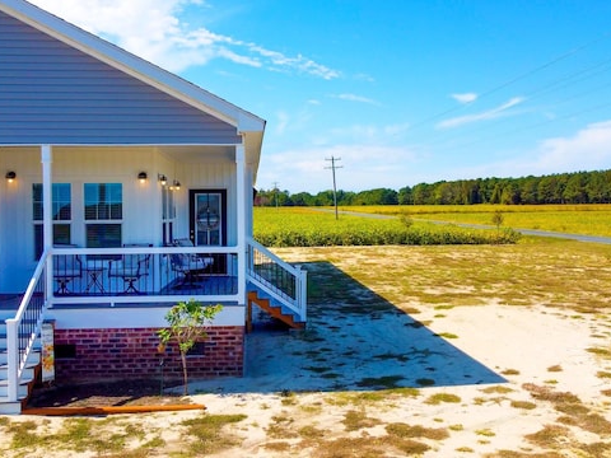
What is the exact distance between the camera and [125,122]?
838 centimetres

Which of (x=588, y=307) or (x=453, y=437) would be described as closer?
(x=453, y=437)

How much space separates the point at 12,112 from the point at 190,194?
5294mm

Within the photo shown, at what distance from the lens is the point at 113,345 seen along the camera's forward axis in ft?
27.2

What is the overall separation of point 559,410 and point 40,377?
6.92 metres

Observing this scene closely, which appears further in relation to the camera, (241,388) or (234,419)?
(241,388)

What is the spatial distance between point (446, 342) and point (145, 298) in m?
5.43

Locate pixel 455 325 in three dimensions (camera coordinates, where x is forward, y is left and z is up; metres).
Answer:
(11.85, -3.14, -2.02)

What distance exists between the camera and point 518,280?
18.8 m

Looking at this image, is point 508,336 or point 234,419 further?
point 508,336

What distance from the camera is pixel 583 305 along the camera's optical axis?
45.9 ft

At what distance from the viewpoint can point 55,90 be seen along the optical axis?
831 centimetres

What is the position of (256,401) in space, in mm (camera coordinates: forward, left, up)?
(7240, 638, -2239)

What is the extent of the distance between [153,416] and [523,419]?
172 inches

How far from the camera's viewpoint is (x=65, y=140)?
8.29 m

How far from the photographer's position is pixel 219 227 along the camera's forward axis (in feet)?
43.5

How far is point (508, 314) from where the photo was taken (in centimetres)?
1286

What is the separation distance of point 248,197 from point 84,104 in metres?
5.97

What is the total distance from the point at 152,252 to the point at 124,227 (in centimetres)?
190

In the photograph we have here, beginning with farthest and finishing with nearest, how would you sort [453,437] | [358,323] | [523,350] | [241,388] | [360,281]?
[360,281], [358,323], [523,350], [241,388], [453,437]

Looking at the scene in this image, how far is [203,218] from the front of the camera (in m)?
13.3

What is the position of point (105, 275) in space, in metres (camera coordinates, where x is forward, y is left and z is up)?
(9.76, 3.53, -0.82)

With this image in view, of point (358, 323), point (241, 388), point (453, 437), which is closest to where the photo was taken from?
point (453, 437)
